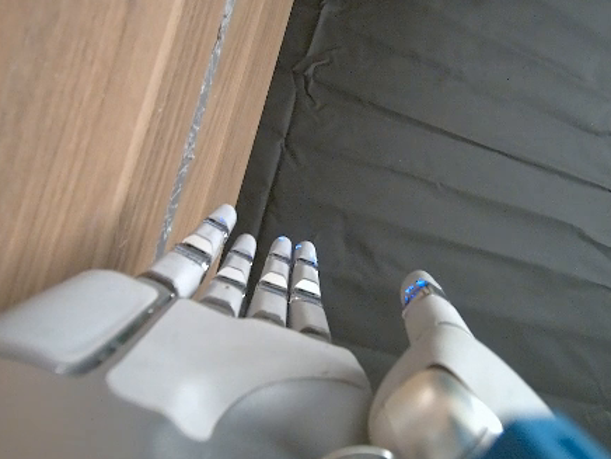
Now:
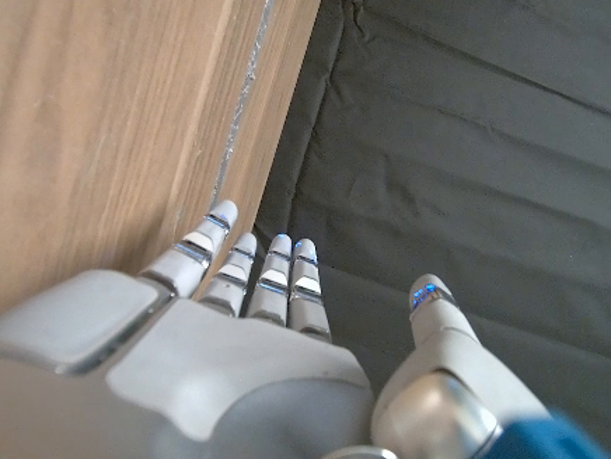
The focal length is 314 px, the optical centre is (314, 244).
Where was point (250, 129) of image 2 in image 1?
[195, 202]
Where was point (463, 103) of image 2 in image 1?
[411, 162]
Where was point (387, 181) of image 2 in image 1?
[345, 238]
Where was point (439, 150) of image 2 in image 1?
[393, 206]
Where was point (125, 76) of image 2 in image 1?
[6, 192]
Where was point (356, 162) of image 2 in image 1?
[314, 220]
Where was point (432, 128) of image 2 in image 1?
[384, 186]
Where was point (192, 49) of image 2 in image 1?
[105, 148]
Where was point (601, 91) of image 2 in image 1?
[533, 148]
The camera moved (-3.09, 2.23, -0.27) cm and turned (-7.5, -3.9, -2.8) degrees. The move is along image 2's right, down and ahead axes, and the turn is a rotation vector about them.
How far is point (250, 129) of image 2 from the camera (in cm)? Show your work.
Match in image 1: (195, 202)
Lens distortion: small, but non-square pixels can throw off triangulation
Estimated depth ~ 32.5 cm
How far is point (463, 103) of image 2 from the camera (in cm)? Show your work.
Match in image 1: (411, 162)
Lens distortion: small, but non-square pixels can throw off triangulation
Estimated depth ~ 52.4 cm
